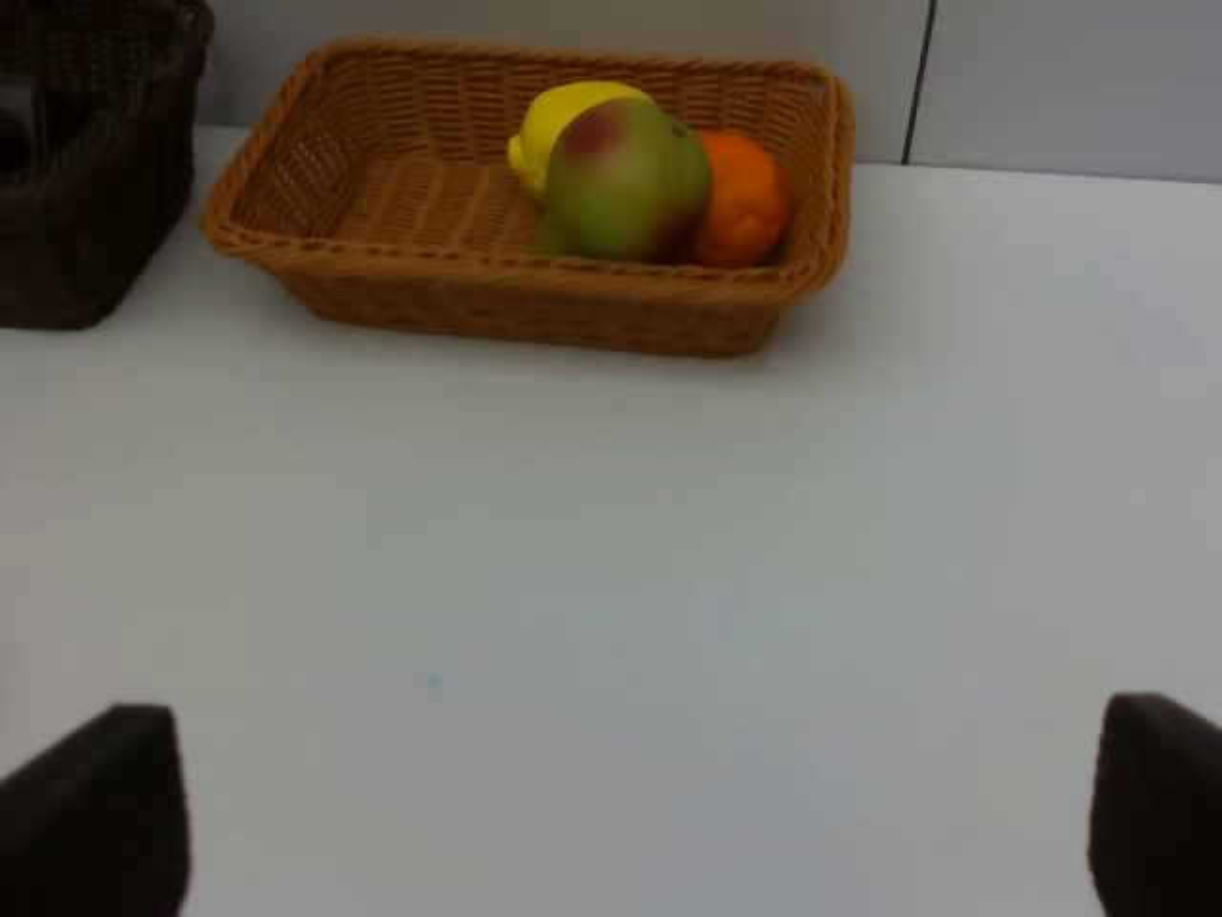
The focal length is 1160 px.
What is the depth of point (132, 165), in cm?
58.7
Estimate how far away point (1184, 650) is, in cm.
45.6
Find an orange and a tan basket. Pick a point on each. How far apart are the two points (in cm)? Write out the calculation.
Orange: pixel (739, 230), depth ≈ 56.4 cm
Tan basket: pixel (371, 191), depth ≈ 66.3 cm
Difference across the image ≈ 20.3 cm
Depth difference = 66.3 - 56.4 = 9.9 cm
Total distance = sqrt(difference across the image^2 + depth difference^2) = sqrt(20.3^2 + 9.9^2) = 22.6 cm
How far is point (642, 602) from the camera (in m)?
0.474
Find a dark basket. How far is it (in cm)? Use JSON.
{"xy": [86, 214], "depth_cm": 56.1}
